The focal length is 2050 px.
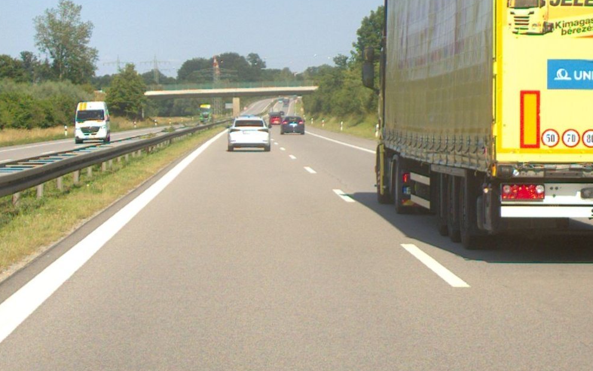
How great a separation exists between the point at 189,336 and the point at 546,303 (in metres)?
3.71

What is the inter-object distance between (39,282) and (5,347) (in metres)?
5.10

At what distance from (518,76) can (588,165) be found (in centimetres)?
118

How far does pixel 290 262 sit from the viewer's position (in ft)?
69.3

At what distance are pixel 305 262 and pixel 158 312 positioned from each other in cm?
547

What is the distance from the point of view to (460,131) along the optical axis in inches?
980

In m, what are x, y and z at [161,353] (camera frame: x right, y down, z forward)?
(-0.86, 1.06, 13.03)

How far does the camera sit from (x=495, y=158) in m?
21.3

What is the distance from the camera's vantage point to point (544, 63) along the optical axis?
62.0 ft

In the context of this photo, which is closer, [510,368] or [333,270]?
[510,368]

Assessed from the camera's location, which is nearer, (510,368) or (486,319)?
(510,368)

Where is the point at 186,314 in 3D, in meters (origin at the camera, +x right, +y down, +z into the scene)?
(-0.84, 0.98, 15.67)

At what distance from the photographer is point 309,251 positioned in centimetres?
2270

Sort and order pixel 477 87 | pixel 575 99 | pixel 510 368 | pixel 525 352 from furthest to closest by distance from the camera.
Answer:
1. pixel 477 87
2. pixel 575 99
3. pixel 525 352
4. pixel 510 368

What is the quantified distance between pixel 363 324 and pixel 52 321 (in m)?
2.28

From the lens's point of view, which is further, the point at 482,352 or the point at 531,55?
the point at 531,55

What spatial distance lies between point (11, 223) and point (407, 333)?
42.7 feet

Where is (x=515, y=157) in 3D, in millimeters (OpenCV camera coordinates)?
(2063, -265, 19332)

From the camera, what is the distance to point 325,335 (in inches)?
558

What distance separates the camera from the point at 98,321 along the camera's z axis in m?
15.0

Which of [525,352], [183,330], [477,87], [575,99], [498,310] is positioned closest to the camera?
[525,352]

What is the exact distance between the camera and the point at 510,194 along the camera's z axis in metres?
21.2

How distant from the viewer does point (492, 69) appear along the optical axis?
19028 mm
